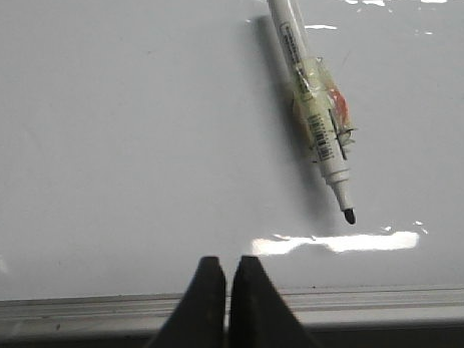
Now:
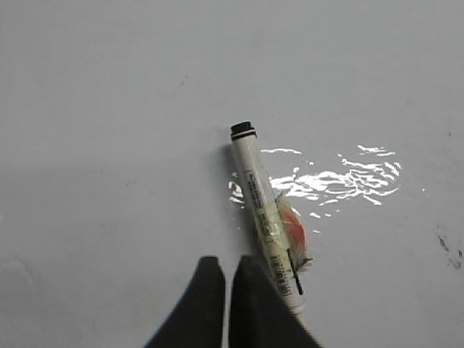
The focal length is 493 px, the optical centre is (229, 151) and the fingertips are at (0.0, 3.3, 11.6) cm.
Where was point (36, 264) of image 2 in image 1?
[42, 132]
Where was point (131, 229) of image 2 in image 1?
[150, 99]
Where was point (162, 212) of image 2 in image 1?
[186, 83]
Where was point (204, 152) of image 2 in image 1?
[236, 23]
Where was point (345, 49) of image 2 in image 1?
out of view
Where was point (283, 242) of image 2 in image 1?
[325, 101]
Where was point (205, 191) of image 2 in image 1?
[236, 62]
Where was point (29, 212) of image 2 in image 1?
[37, 75]
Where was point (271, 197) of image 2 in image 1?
[310, 51]
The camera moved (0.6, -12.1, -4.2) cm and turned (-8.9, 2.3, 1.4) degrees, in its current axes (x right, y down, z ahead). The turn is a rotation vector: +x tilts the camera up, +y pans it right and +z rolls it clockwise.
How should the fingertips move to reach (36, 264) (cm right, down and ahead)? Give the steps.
Match in image 1: (42, 132)
Lens distortion: small
Corrected for the turn = (42, 132) rotated by (8.9, -2.3, -1.4) degrees = (14, 58)
Shift in y = 58 - 264 = -206 px
Pixels from centre = 58 - 151 = -93 px
Depth = (focal length * move down - pixels from centre * move ahead) / shift = (493 * (-12.1) - (-93) * (-4.2)) / (-206) = (-5965.3 - 390.6) / (-206) = -6355.9 / (-206) = 30.9 cm
Right of the camera = (x - centre x) * depth / focal length = (36 - 229) * 30.9 / 493 = -12.1 cm
Down from the camera = (y - centre y) * depth / focal length = (264 - 151) * 30.9 / 493 = 7.1 cm
From the fingertips = (right, down, depth) - fingertips = (-12.1, 7.1, 30.9) - (0.0, 3.3, 11.6) = (-12.1, 3.8, 19.3) cm
If I closed now, would that point be between the fingertips? no
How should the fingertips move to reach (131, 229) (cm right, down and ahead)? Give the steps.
Match in image 1: (150, 99)
Lens distortion: small
Corrected for the turn = (150, 99) rotated by (8.9, -2.3, -1.4) degrees = (125, 21)
Shift in y = 21 - 229 = -208 px
Pixels from centre = 21 - 151 = -130 px
Depth = (focal length * move down - pixels from centre * move ahead) / shift = (493 * (-12.1) - (-130) * (-4.2)) / (-208) = (-5965.3 - 546) / (-208) = -6511.3 / (-208) = 31.3 cm
Right of the camera = (x - centre x) * depth / focal length = (131 - 229) * 31.3 / 493 = -6.2 cm
Down from the camera = (y - centre y) * depth / focal length = (229 - 151) * 31.3 / 493 = 5.0 cm
From the fingertips = (right, down, depth) - fingertips = (-6.2, 5.0, 31.3) - (0.0, 3.3, 11.6) = (-6.2, 1.7, 19.7) cm
If I closed now, would that point be between the fingertips? no
